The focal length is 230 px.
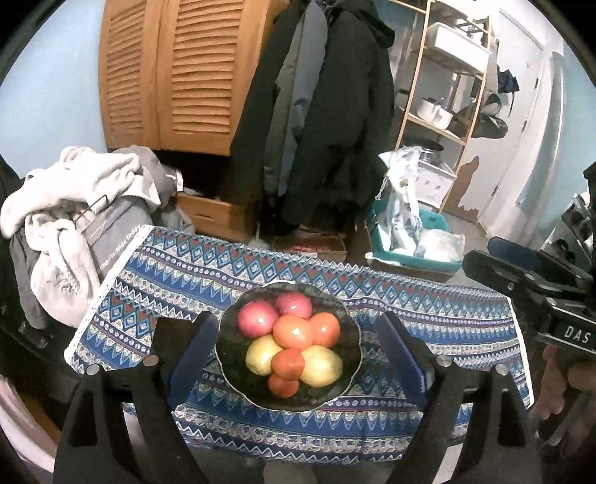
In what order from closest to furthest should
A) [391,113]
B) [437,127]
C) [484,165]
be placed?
[391,113], [437,127], [484,165]

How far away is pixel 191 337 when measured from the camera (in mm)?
88

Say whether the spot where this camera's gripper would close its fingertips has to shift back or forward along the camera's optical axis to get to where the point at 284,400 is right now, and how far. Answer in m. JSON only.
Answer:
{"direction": "forward", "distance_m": 0.160}

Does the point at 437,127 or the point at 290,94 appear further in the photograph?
the point at 437,127

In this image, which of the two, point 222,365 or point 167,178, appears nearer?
point 222,365

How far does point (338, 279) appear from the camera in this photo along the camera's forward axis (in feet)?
1.629

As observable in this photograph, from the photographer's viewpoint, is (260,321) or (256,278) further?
(256,278)

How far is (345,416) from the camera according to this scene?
295 millimetres

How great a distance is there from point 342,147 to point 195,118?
0.498 meters

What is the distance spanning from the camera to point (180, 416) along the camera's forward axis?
24.4 centimetres

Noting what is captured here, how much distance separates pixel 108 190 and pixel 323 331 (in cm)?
51.6

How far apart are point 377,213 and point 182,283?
24.95 inches

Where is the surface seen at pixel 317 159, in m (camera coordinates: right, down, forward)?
(0.053, -0.235, 0.549)

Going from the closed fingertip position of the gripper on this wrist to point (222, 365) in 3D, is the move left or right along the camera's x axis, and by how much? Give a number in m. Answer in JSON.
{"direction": "left", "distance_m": 0.112}

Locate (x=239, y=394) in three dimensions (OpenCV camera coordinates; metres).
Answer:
(-0.092, 0.231, 0.307)

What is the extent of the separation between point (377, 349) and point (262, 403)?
224mm

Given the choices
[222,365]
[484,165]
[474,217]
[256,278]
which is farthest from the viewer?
[474,217]

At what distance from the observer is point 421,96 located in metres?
0.760

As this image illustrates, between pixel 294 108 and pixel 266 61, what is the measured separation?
176 mm

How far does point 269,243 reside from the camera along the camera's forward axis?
98.3cm

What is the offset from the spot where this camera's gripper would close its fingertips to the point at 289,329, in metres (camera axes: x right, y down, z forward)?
(-0.009, 0.079, 0.190)

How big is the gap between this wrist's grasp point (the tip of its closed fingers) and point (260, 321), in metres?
0.237

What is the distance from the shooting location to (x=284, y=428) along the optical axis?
10.62 inches

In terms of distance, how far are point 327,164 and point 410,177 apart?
12.34 inches

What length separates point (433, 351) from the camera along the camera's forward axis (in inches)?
15.89

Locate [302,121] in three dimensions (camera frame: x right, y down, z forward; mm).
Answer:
(15, -332, 521)

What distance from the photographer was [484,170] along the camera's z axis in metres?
1.289
